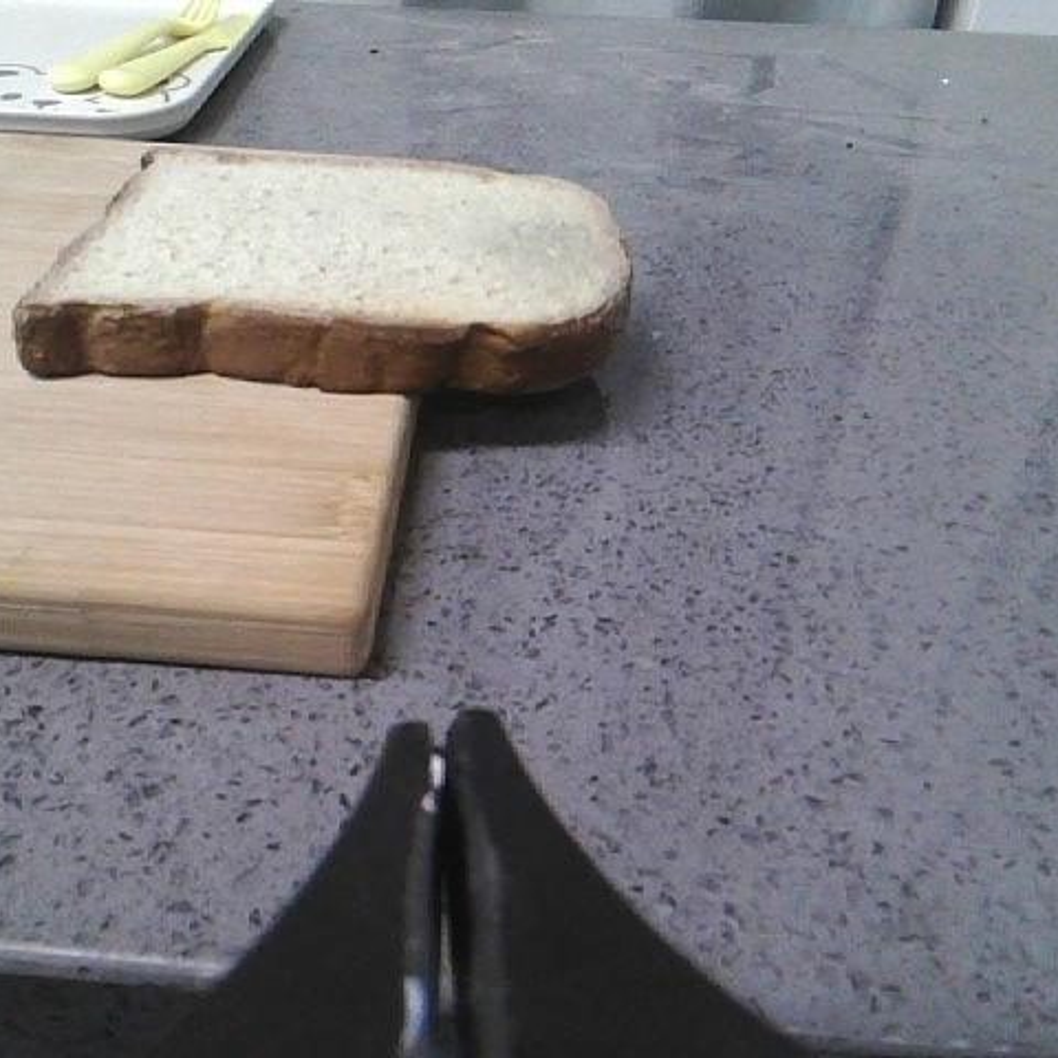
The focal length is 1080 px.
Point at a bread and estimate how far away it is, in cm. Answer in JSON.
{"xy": [344, 278], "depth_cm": 25.8}
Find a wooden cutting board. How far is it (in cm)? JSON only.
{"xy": [20, 441], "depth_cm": 22.6}
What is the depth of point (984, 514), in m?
0.243
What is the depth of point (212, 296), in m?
0.247
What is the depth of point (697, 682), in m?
0.198
